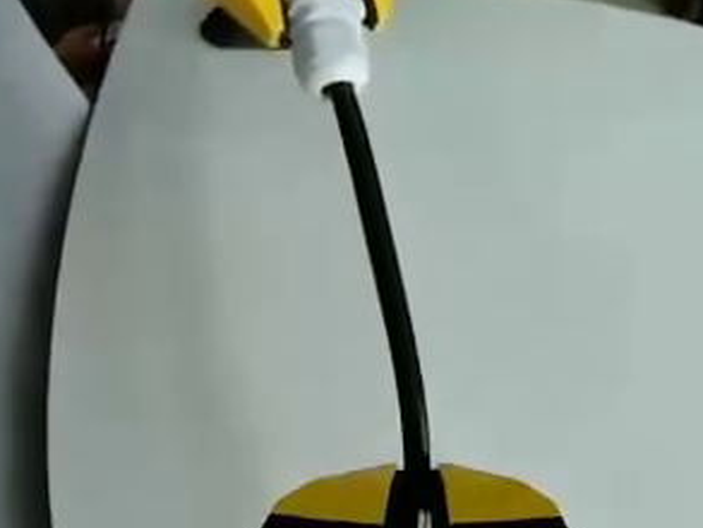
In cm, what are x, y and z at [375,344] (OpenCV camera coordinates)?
(1.3, 4.4, 27.5)

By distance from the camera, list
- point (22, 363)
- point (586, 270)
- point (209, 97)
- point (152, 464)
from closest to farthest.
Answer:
point (152, 464) → point (22, 363) → point (586, 270) → point (209, 97)

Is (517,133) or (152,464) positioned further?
(517,133)

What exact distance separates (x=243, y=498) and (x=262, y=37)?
196 mm

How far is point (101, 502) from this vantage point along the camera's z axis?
0.21 metres

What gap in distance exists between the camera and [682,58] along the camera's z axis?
570 millimetres

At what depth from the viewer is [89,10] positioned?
2.519 ft

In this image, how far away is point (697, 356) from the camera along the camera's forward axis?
287mm

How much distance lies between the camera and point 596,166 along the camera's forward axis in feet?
1.28

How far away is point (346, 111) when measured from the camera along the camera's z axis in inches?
4.67

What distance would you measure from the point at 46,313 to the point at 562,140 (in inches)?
16.49

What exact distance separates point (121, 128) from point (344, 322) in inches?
9.09

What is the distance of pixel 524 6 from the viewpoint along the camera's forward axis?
56.9 cm

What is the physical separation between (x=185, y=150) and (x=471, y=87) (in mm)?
256

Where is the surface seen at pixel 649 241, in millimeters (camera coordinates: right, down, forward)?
(227, -14, 344)

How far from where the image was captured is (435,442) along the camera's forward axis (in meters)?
0.24

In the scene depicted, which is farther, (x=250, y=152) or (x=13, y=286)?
(x=250, y=152)

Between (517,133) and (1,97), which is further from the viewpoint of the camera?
(517,133)

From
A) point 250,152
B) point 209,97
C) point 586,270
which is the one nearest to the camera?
point 586,270

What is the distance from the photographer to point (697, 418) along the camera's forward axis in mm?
258

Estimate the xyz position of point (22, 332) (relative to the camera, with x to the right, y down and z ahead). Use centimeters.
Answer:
(-19.9, 4.5, 26.1)

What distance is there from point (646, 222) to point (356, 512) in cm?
36.6

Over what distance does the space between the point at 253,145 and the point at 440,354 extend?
198mm
